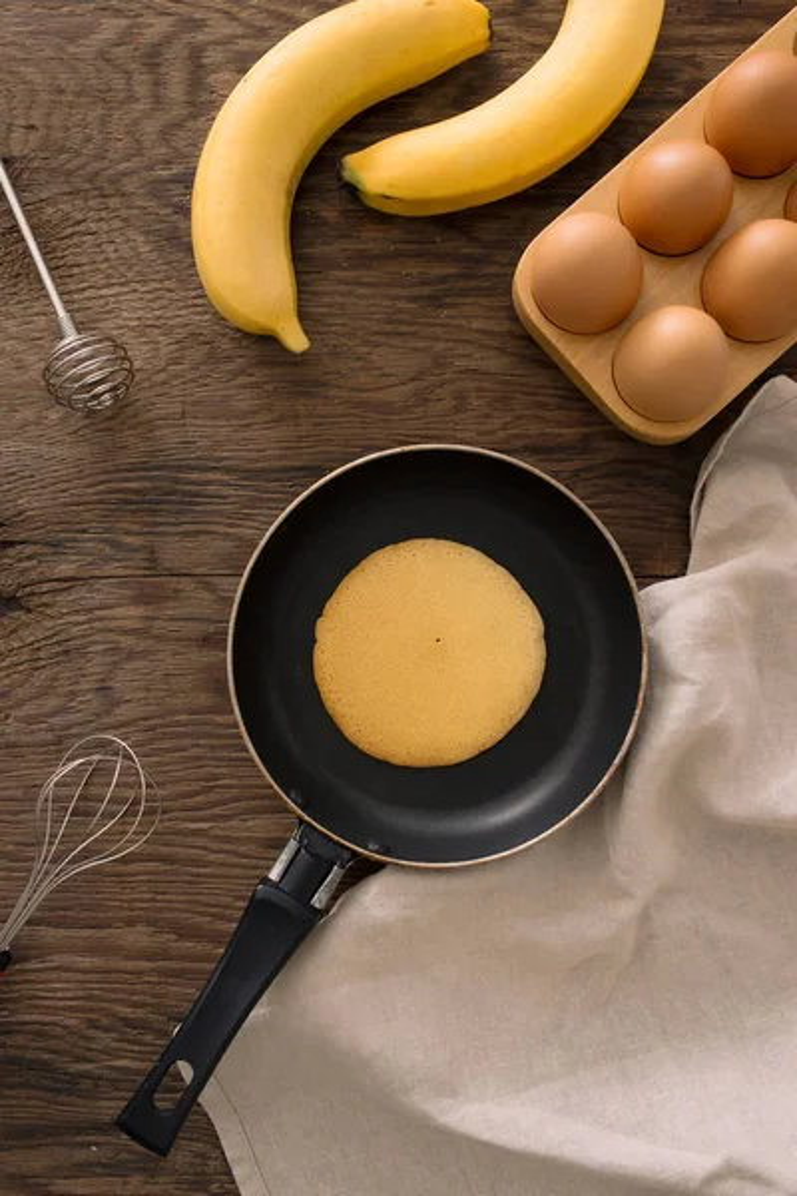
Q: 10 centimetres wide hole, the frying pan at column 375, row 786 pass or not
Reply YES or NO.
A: NO
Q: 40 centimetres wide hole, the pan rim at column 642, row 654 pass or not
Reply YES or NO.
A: YES
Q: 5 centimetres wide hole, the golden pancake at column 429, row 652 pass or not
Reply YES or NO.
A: NO
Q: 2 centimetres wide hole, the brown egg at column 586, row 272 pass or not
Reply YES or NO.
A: NO
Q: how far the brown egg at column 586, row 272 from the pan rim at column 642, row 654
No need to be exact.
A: The pan rim at column 642, row 654 lies at a distance from the brown egg at column 586, row 272 of about 15 centimetres.
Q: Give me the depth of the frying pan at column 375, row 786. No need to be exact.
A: From the lens, the frying pan at column 375, row 786 is about 71 centimetres away.
